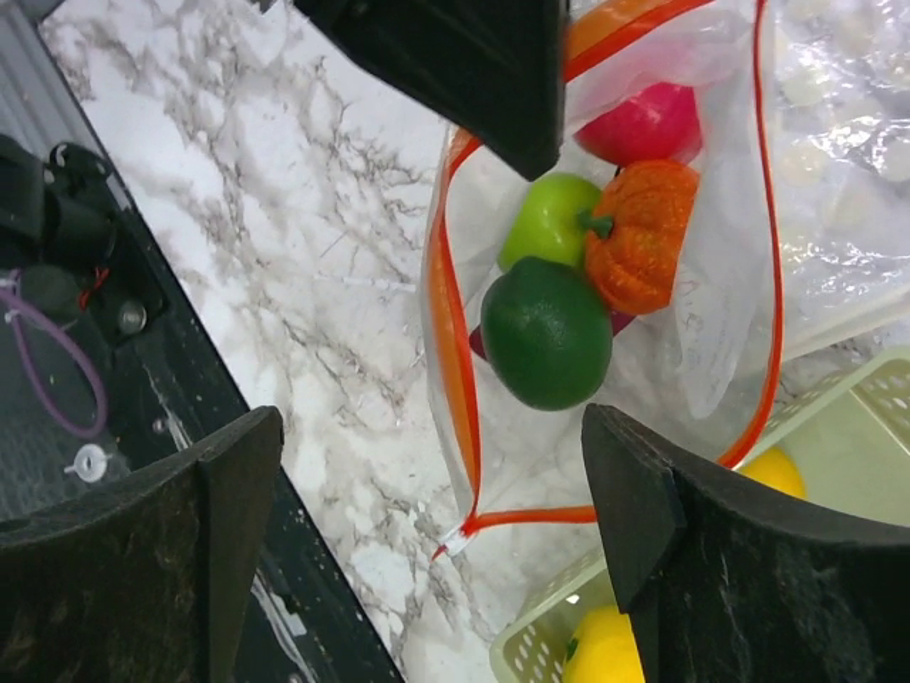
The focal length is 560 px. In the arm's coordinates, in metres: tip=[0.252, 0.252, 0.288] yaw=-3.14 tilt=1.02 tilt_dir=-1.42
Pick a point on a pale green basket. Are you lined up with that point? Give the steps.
Pale green basket: pixel (845, 433)
Spot straight below the gripper: (475, 413)
Offset right in the picture ≈ 0.205 m
Offset up in the picture ≈ -0.015 m
Picture right, in the arm's axes = (cos(yaw), sin(yaw)) = (cos(-3.14), sin(-3.14)) = (-1.000, -0.002)
Picture up, in the arm's axes = (-sin(yaw), cos(yaw)) = (0.002, -1.000)
Move = offset right × picture right + offset up × picture up = 0.205 × (-1.000, -0.002) + (-0.015) × (0.002, -1.000) = (-0.205, 0.015) m
Goal = tip + move = (0.252, 0.252) + (-0.205, 0.015) = (0.047, 0.267) m
Distance to move = √((-0.205)² + 0.015²) = 0.206 m
Lined up (within 0.02 m)? 0.206 ≥ 0.02, so no
